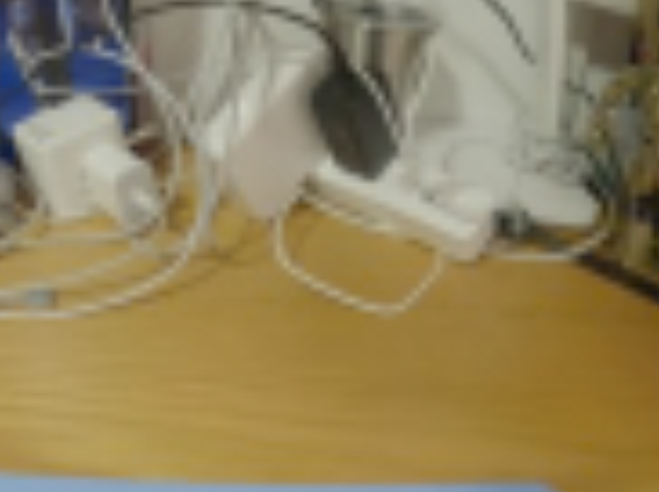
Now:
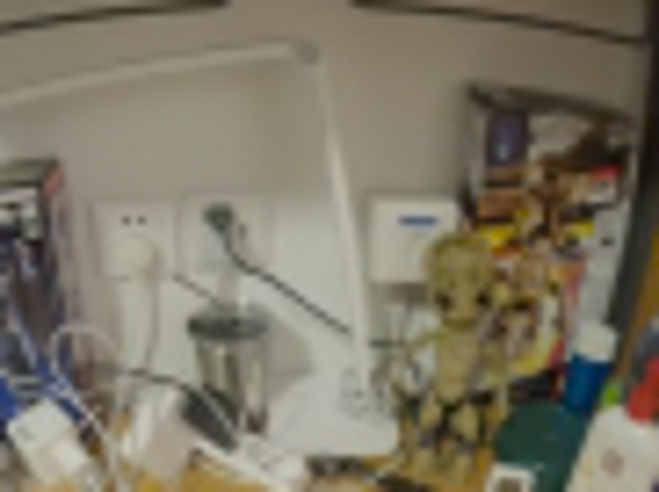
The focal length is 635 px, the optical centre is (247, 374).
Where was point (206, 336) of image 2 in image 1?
[343, 10]
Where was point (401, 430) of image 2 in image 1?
[598, 200]
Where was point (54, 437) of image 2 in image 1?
[87, 136]
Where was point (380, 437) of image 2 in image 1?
[572, 203]
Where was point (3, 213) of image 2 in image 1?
out of view
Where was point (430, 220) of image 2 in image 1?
out of view
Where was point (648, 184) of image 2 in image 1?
out of view
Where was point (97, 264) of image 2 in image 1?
out of view
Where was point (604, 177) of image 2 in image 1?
out of view
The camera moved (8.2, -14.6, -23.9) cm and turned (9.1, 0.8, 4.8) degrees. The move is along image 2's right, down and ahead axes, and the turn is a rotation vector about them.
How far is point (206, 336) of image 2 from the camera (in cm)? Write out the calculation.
In image 1: (343, 10)
Lens distortion: too large to triangulate
Estimated depth ≈ 64.0 cm
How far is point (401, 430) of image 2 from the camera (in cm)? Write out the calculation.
In image 1: (598, 200)
Lens distortion: too large to triangulate
Estimated depth ≈ 67.8 cm
